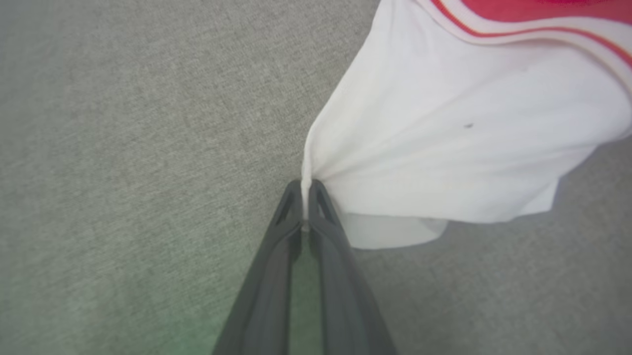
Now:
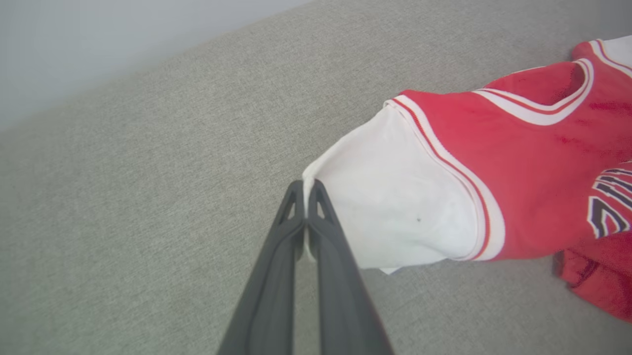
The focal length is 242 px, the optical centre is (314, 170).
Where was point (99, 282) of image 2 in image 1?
out of view
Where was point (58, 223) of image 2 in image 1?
out of view
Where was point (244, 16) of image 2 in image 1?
out of view
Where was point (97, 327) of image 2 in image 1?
out of view
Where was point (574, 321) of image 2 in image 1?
out of view
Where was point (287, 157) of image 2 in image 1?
[175, 32]
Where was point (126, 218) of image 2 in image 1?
out of view
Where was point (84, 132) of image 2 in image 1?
out of view
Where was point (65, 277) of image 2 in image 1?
out of view
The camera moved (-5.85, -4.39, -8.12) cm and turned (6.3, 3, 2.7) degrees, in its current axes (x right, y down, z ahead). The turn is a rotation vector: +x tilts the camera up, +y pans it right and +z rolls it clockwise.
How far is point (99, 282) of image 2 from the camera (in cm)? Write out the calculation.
Same point in image 1: out of view, so can't triangulate
Depth ≈ 17.3 cm
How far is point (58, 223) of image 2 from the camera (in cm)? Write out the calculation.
Same point in image 1: out of view, so can't triangulate
Depth ≈ 19.2 cm
